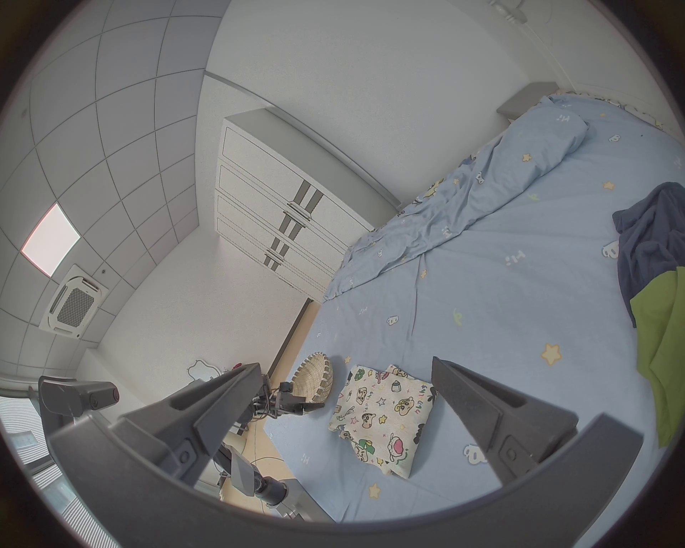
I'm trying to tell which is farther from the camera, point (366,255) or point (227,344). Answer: Point (227,344).
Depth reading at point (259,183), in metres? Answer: 1.42 m.
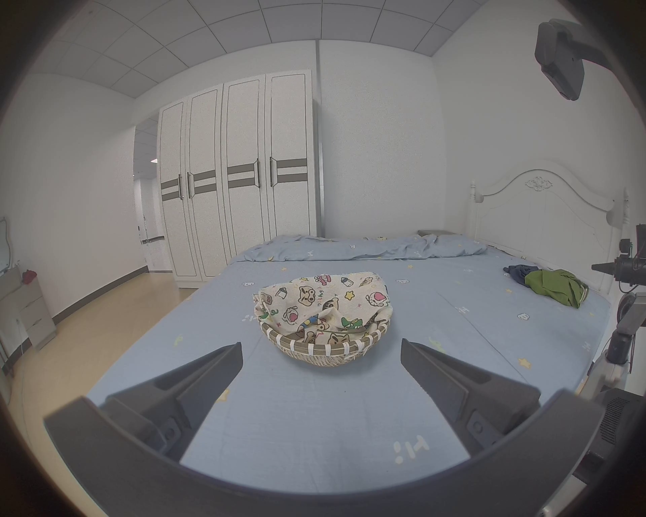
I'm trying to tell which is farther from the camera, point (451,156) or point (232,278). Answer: Point (451,156).
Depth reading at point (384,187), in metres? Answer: 1.83 m.
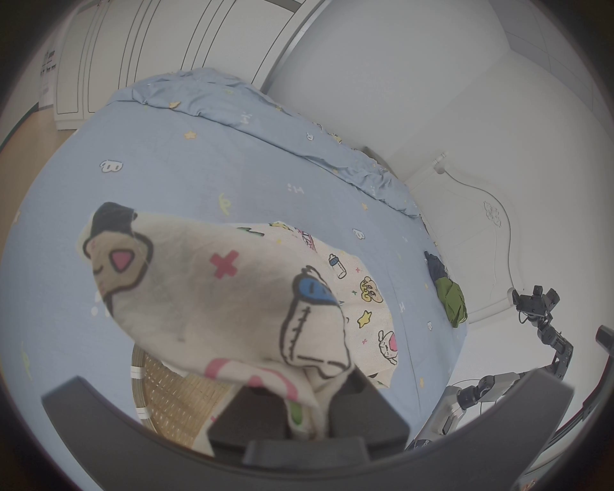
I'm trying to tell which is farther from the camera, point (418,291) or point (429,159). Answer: Point (429,159).
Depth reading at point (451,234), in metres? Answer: 1.10 m.
